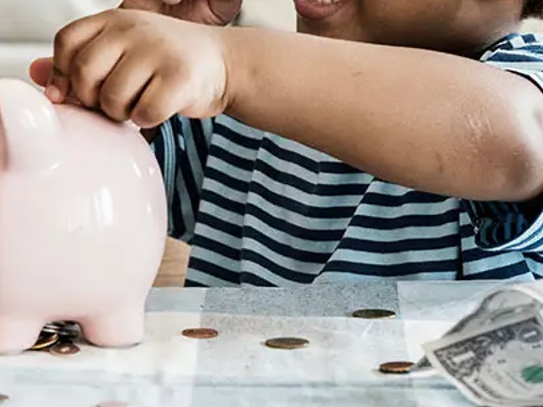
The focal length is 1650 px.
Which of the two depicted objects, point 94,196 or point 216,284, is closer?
point 94,196

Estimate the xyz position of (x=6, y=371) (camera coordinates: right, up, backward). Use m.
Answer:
(-0.12, -0.08, -0.76)

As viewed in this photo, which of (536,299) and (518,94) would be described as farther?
(518,94)

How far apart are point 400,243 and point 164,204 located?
14.0 inches

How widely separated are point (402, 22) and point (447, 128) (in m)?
0.29

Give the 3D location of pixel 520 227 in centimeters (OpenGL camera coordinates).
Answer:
(15, -1, -101)

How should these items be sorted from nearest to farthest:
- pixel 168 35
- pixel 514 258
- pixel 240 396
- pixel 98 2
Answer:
1. pixel 240 396
2. pixel 168 35
3. pixel 514 258
4. pixel 98 2

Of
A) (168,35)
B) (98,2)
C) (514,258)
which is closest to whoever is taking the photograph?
(168,35)

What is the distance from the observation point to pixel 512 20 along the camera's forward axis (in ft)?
4.07

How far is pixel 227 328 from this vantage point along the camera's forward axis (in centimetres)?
83

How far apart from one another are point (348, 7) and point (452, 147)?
0.29 meters

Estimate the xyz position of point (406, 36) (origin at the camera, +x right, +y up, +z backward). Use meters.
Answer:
(0.10, 0.12, -1.19)

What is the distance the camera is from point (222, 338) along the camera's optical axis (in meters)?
0.81

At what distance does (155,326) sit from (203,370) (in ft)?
0.27

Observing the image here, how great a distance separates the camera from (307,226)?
1.25 meters

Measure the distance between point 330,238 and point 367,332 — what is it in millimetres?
417

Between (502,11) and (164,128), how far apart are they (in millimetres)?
292

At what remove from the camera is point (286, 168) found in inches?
49.9

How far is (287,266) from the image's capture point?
4.09ft

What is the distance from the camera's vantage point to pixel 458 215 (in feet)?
3.86

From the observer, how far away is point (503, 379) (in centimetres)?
71

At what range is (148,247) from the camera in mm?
840

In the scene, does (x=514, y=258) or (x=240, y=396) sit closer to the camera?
(x=240, y=396)
